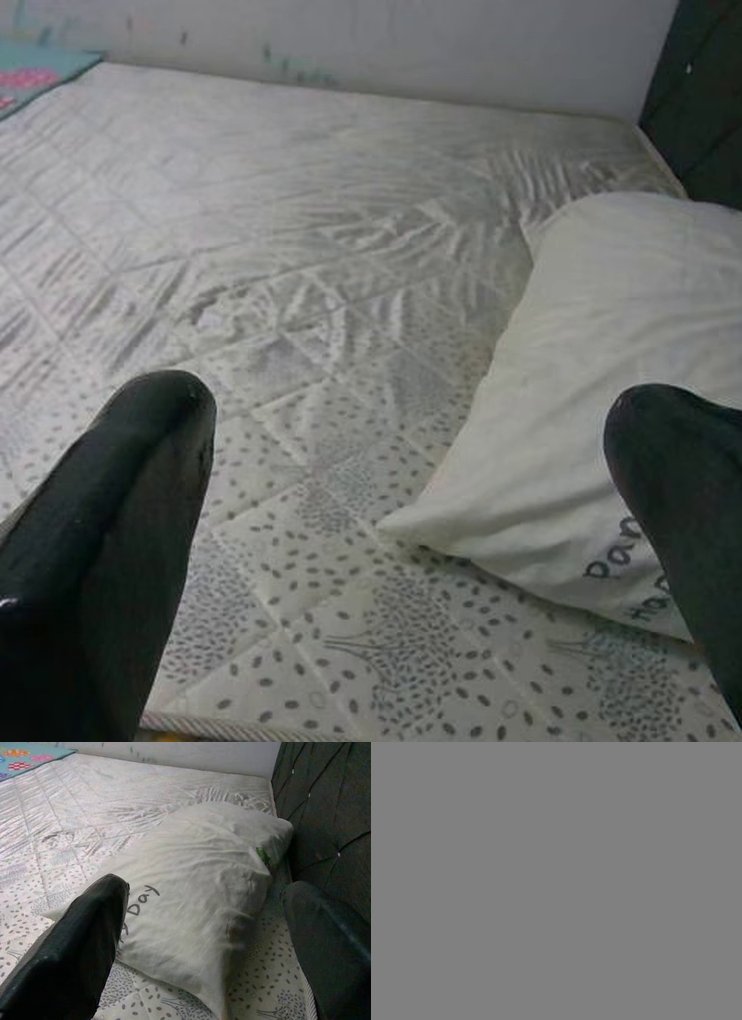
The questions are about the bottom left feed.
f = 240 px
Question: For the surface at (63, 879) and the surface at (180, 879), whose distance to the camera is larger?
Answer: The surface at (63, 879).

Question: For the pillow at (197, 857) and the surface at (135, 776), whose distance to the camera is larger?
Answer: The surface at (135, 776).

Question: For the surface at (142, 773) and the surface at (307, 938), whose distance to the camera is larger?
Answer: The surface at (142, 773).

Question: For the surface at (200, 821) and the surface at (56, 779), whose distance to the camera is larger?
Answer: The surface at (56, 779).

